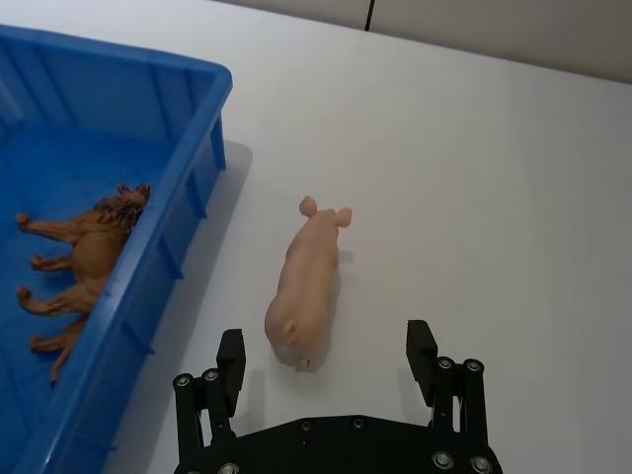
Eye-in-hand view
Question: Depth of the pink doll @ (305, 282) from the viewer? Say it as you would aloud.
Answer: Seven inches

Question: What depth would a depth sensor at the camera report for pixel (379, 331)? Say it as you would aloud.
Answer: Nine inches

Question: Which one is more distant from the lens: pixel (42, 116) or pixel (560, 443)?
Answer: Pixel (42, 116)

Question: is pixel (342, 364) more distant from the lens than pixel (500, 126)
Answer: Nope

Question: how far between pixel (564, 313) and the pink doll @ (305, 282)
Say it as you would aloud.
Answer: Seven inches

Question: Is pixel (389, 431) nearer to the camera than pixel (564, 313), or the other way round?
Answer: Pixel (389, 431)

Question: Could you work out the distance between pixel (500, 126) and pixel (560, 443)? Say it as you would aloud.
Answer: Ten inches

